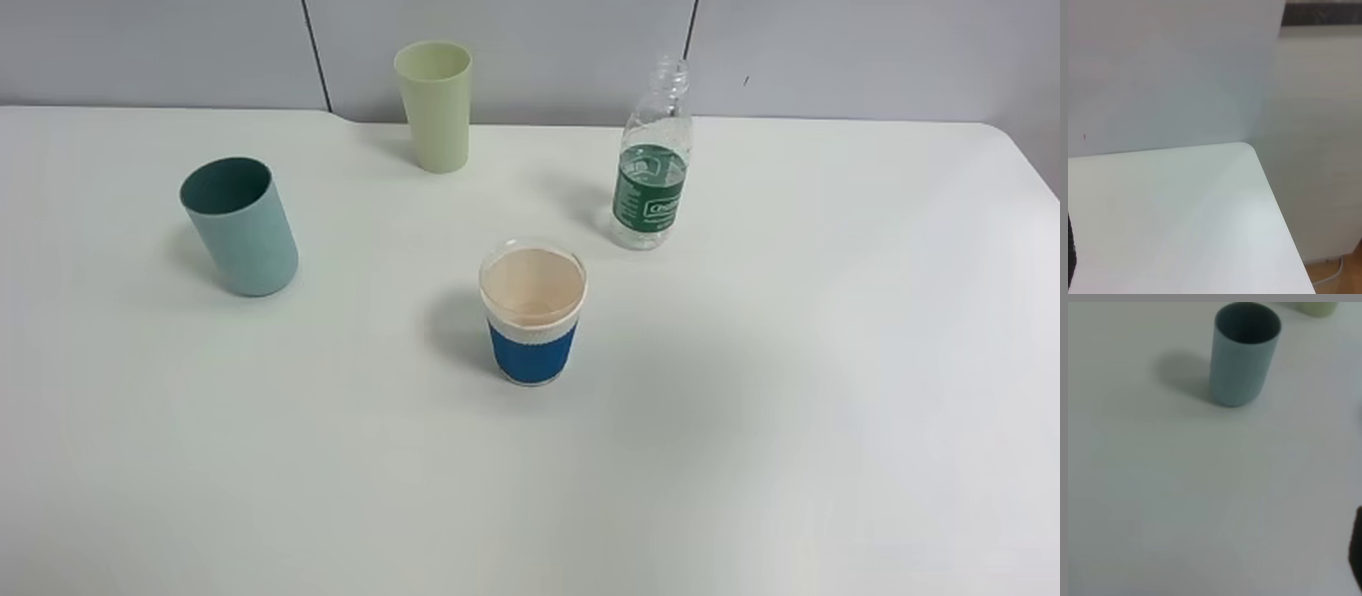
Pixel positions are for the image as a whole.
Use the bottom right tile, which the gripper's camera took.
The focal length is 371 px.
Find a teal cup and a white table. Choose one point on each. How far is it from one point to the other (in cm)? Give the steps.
Teal cup: at (1243, 357), depth ≈ 36.6 cm
White table: at (1096, 455), depth ≈ 38.1 cm
Offset in the image plane ≈ 17.6 cm
Depth offset = 38.1 - 36.6 = 1.5 cm
Straight-line distance = √(offset in the image plane² + depth offset²) = √(17.6² + 1.5²) = 17.7 cm
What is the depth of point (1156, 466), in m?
0.372
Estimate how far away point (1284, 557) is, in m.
0.313
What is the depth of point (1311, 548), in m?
0.318
